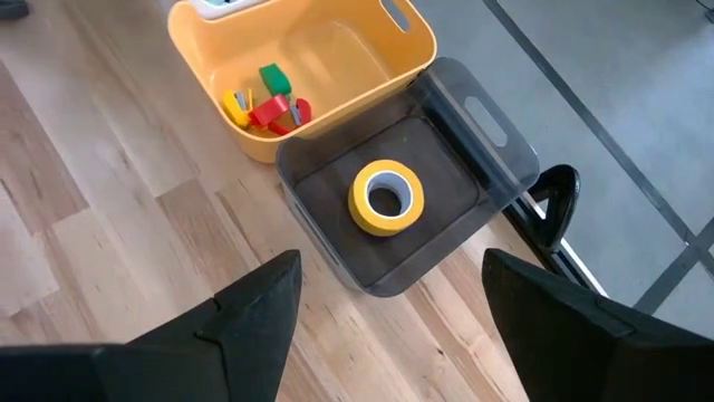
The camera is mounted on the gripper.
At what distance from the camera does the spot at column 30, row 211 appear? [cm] 28.4 centimetres
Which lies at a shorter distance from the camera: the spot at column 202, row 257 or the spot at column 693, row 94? the spot at column 202, row 257
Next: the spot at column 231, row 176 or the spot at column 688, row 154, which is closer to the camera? the spot at column 231, row 176
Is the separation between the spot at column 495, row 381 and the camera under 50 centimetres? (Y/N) Y
